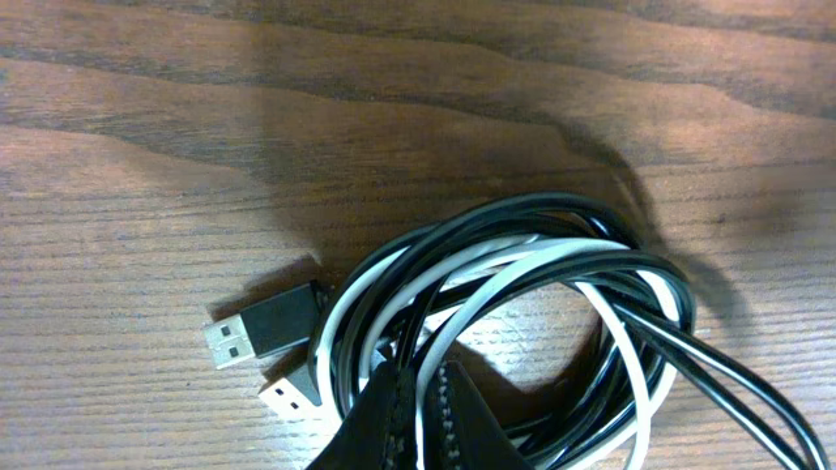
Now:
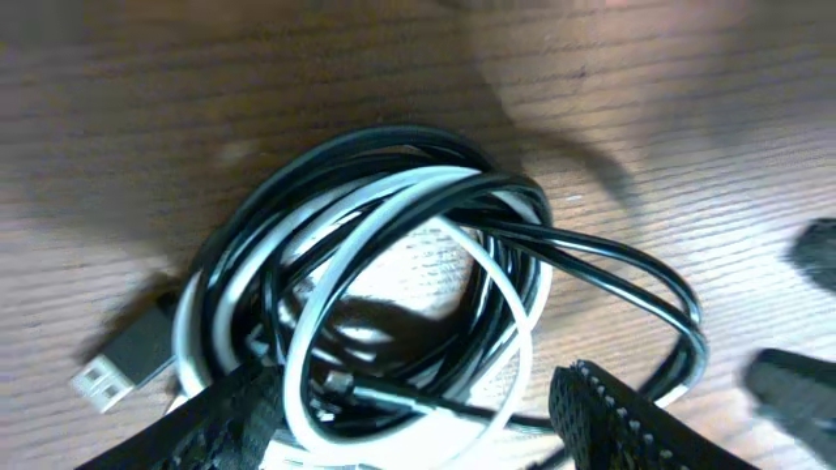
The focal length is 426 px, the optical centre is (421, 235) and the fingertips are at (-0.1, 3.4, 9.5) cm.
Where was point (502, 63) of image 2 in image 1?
[646, 208]
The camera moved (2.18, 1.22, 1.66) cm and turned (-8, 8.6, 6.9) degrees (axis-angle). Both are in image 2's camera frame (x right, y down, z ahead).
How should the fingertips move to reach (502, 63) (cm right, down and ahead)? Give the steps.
Same point in image 1: (646, 208)
Lens distortion: small
Corrected for the turn = (646, 208) rotated by (8, -8.6, -6.9) degrees = (566, 129)
Shift in y = 129 − 63 = 66 px
Pixels from centre = 129 − 235 = -106 px
Depth = (focal length × move down − pixels from centre × move ahead) / shift = (426 × 1.22 − (-106) × 1.66) / 66 = (519.72 − (-175.96)) / 66 = 695.68 / 66 = 10.5 cm
Right of the camera = (x − centre x) × depth / focal length = (502 − 421) × 10.5 / 426 = 2.0 cm
Down from the camera = (y − centre y) × depth / focal length = (63 − 235) × 10.5 / 426 = -4.2 cm
Offset = (right, down, depth) − fingertips = (2.0, -4.2, 10.5) − (-0.1, 3.4, 9.5) = (2.1, -7.6, 1.0) cm
Is that point where the fingertips would close? no
